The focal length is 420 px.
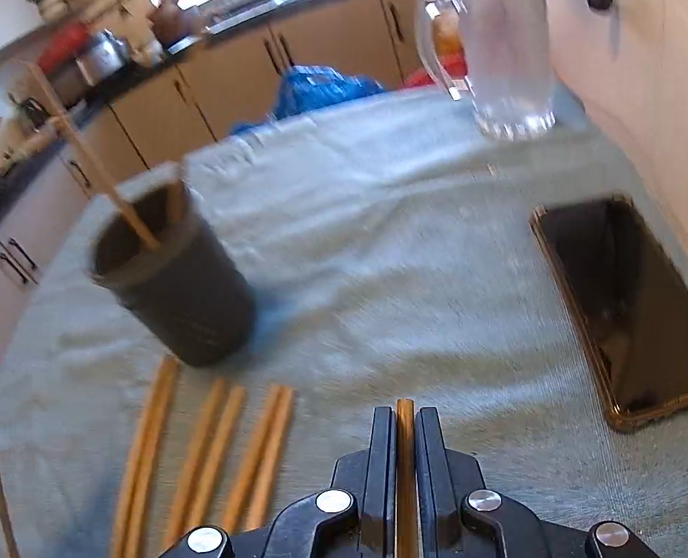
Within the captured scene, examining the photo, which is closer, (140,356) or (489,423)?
(489,423)

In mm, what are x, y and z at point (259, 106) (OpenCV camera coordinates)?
(-317, -626, 1391)

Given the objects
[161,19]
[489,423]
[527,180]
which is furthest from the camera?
[161,19]

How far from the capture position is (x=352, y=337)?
9.81 inches

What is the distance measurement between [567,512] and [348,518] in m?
0.14

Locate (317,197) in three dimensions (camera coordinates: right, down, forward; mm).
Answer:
(-25, -73, 364)

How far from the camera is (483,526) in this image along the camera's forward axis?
0.204ft

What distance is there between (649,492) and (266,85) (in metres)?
1.49

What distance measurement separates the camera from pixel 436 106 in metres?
0.42

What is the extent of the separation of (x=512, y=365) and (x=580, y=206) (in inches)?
5.21

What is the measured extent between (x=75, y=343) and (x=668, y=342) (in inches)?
18.94

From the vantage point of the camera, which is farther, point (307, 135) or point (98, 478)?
point (307, 135)

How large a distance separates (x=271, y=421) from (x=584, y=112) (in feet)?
1.31

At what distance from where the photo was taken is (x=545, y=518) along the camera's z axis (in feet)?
0.48

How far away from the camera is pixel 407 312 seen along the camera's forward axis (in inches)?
9.78

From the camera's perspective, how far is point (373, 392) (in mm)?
220

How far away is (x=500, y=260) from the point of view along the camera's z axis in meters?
0.25

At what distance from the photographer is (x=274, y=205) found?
37.9cm

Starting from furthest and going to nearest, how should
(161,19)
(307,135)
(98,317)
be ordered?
1. (161,19)
2. (307,135)
3. (98,317)

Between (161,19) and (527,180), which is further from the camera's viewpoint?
(161,19)

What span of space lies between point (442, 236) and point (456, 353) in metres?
0.10

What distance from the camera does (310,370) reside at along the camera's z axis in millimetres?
243

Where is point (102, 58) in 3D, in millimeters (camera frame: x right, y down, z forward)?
(-989, -889, 1270)
